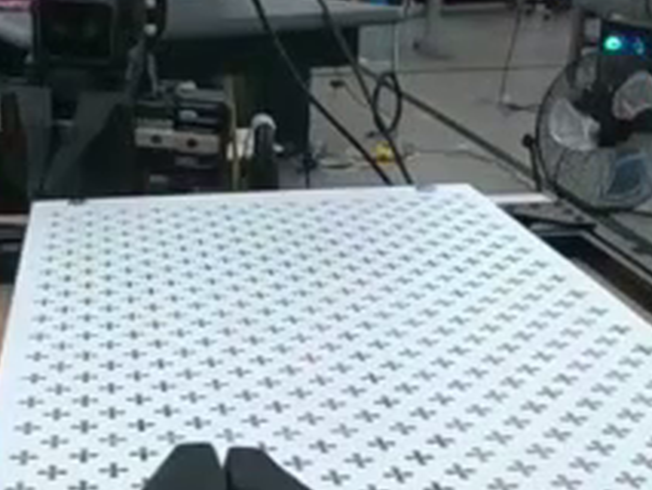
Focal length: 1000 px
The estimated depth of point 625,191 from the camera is 381.2cm.
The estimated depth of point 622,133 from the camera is 381.8cm.
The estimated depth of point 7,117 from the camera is 55.5cm.
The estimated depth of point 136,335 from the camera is 32.4cm.
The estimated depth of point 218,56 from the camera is 110.7cm.
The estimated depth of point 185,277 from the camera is 37.8cm.
